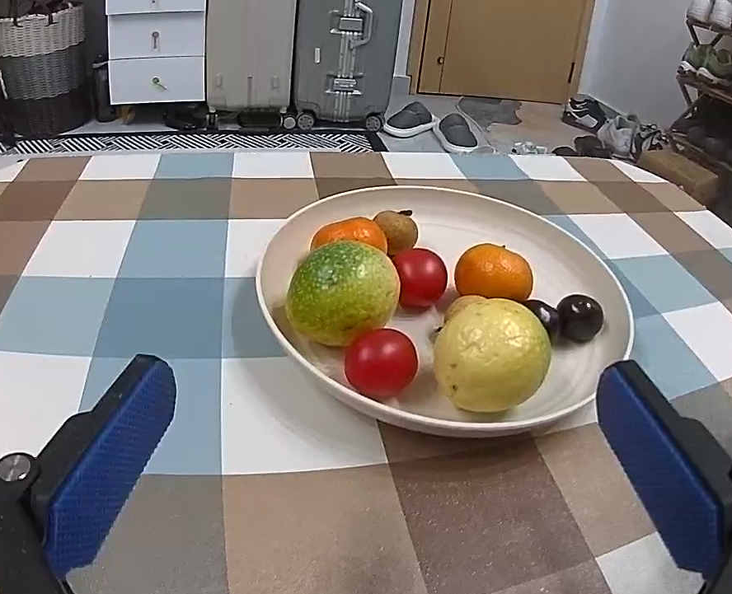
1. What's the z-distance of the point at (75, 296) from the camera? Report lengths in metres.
0.278
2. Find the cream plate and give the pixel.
(606, 347)
